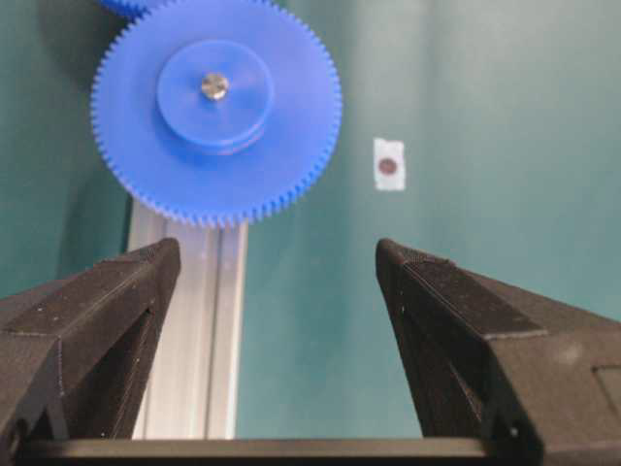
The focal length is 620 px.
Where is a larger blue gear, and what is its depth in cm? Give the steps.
Position in the image: (229, 160)
Endpoints: (92, 113), (341, 113)
Size in pixels = 341 − 92 = 249 px
True size ≈ 12.2 cm
Distance = focal length × true size ÷ size in pixels = 620 × 12.2 ÷ 249 = 30.4 cm
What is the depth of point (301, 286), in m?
0.346
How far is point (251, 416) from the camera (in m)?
0.325
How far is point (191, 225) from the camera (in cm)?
34.3
